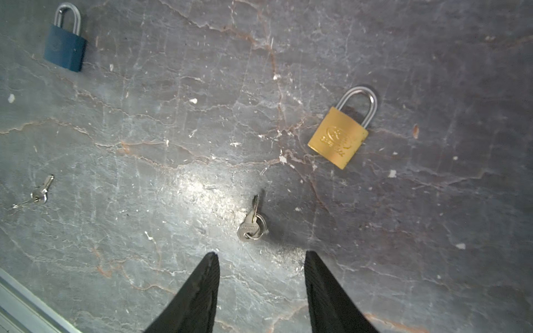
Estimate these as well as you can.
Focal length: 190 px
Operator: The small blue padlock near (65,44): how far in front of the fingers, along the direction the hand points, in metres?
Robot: 0.09m
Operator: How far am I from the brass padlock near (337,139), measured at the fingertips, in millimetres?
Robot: 75mm
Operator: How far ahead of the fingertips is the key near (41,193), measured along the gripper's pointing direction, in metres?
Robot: 0.07m
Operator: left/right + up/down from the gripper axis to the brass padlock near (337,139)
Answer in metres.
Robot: Right: 0.04m, then up: 0.05m
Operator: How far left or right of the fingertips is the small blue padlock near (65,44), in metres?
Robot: Left: 0.14m
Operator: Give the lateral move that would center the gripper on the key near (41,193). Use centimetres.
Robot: Left: 19cm
